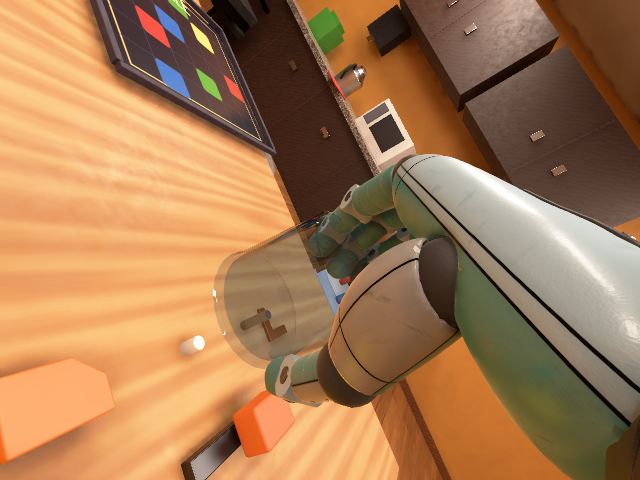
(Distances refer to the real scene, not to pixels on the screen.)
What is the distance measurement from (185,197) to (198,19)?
2.788ft

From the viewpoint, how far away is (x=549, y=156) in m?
2.713

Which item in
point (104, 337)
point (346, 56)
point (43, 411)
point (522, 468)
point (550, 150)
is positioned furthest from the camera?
point (346, 56)

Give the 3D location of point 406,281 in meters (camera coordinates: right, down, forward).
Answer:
(0.024, 0.012, 0.086)

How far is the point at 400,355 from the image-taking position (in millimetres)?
91

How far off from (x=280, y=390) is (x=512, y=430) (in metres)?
4.210

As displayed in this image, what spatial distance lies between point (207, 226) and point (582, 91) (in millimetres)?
3458

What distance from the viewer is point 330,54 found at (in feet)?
13.477

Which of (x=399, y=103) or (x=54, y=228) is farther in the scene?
(x=399, y=103)

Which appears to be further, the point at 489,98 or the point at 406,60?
the point at 406,60

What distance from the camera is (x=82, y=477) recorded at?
0.938 ft

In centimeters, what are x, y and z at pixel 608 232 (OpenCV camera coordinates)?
(6.5, -0.2, 6.9)

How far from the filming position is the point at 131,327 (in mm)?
389

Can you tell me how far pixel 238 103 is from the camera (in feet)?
3.393

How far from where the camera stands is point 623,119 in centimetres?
295.5

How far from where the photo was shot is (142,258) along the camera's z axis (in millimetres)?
449

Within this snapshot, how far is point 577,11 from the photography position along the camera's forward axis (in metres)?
2.951

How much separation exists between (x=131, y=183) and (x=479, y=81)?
338.3cm

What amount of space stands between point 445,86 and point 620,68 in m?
1.499

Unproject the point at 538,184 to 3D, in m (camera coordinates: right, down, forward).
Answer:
(1.971, -0.501, 2.739)

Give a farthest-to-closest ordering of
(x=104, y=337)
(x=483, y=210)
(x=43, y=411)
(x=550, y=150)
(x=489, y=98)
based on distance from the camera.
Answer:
(x=489, y=98), (x=550, y=150), (x=104, y=337), (x=43, y=411), (x=483, y=210)

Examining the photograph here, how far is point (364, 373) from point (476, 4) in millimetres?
3991

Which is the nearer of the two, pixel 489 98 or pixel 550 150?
pixel 550 150
